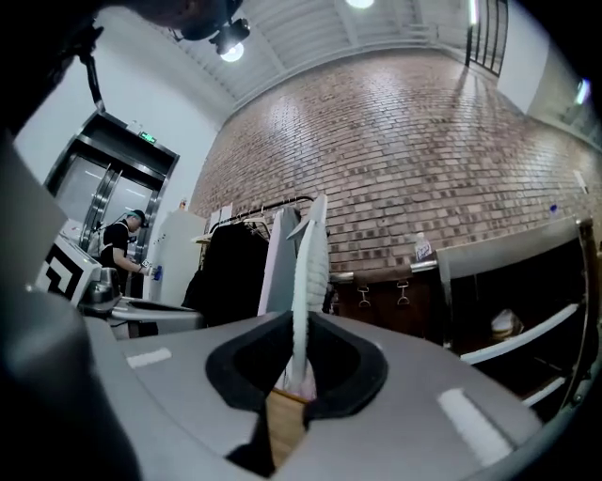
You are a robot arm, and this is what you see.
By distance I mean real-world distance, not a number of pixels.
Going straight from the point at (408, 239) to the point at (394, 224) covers 12 centimetres.
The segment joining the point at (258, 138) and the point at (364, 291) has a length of 224 centimetres.
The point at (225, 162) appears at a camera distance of 197 centimetres.
